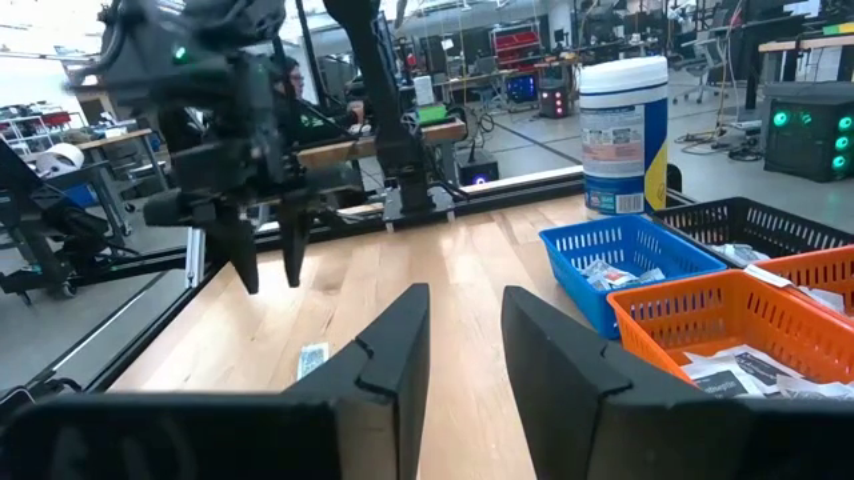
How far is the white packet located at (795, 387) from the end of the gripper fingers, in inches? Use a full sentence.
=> The gap between the jaw tips and the white packet located at (795, 387) is about 12 in.
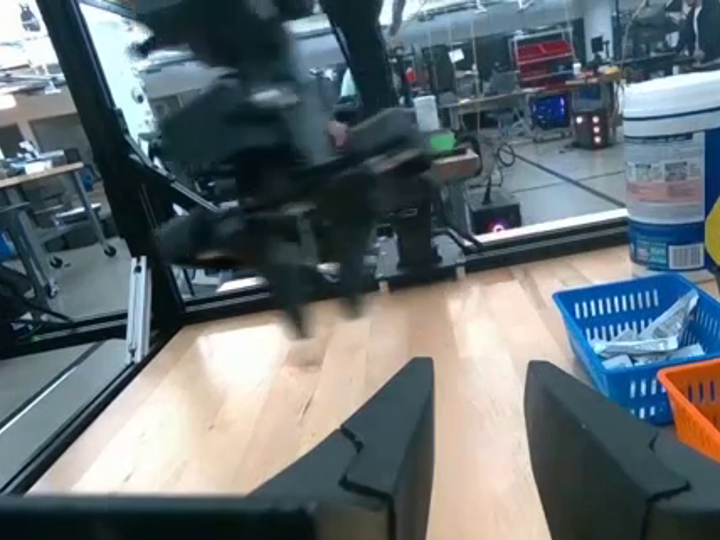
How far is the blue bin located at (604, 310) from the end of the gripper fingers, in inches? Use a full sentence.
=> The gap between the jaw tips and the blue bin located at (604, 310) is about 17 in.
